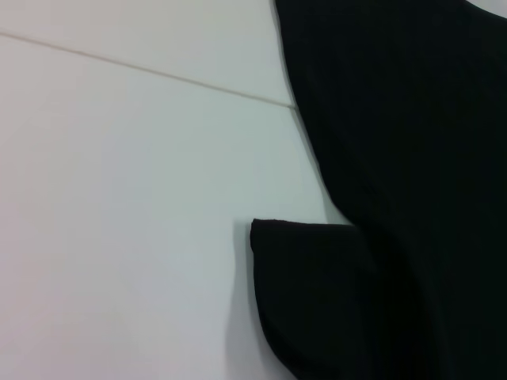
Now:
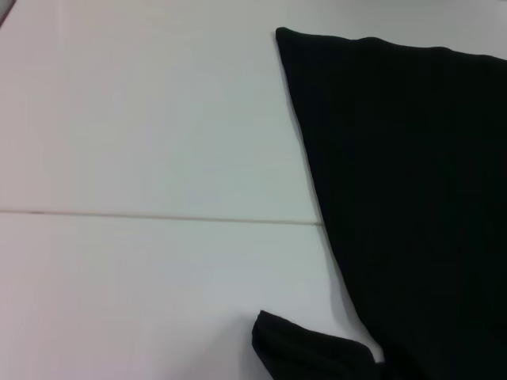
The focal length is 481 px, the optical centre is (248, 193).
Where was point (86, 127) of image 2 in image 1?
out of view
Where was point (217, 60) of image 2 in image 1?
out of view
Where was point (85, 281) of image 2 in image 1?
[39, 106]
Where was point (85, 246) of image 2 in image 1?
[40, 75]
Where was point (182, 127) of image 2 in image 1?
out of view
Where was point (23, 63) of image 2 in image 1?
out of view
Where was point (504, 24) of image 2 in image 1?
out of view
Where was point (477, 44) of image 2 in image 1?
out of view
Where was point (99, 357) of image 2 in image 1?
[48, 175]
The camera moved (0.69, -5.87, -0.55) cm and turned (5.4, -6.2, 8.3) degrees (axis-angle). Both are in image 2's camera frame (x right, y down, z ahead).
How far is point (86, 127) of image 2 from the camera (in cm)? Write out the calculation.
Match in image 1: out of view, so can't triangulate
Depth ~ 39.0 cm
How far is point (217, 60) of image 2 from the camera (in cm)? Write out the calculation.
Match in image 1: out of view, so can't triangulate
Depth ~ 51.1 cm
